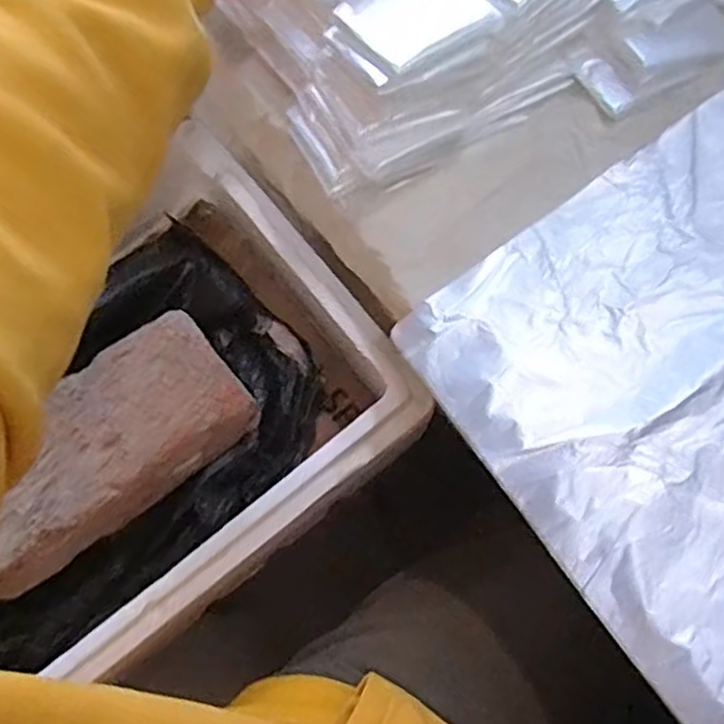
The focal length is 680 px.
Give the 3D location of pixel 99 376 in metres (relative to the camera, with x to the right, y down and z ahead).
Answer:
(-0.195, 0.012, 0.522)

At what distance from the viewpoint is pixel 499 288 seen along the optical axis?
43.5 centimetres

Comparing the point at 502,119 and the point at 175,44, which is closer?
the point at 175,44

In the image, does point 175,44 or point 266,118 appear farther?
point 266,118

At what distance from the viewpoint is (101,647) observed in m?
0.460

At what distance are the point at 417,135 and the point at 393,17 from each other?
68 mm

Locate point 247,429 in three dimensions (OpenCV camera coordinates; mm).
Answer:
(-86, 52, 524)

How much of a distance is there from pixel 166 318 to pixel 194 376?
5.9cm

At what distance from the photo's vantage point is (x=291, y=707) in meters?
0.430

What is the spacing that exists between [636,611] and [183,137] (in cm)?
50.7

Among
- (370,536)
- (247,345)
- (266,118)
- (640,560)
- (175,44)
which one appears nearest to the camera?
(175,44)

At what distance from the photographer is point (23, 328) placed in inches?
9.93

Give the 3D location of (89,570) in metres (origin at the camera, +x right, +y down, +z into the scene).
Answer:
(-0.201, 0.156, 0.513)

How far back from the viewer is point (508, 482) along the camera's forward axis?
398mm

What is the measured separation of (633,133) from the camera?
17.86 inches

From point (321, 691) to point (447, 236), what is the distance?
12.11 inches

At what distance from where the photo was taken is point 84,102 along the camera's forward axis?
0.298 meters

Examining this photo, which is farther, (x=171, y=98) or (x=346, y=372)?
(x=346, y=372)

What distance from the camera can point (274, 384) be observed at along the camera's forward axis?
0.549 meters

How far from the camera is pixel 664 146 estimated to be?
0.450 metres

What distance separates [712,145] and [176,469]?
1.427ft

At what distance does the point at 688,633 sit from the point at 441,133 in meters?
0.339

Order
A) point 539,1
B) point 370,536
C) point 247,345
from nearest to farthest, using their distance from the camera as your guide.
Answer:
point 539,1 → point 247,345 → point 370,536
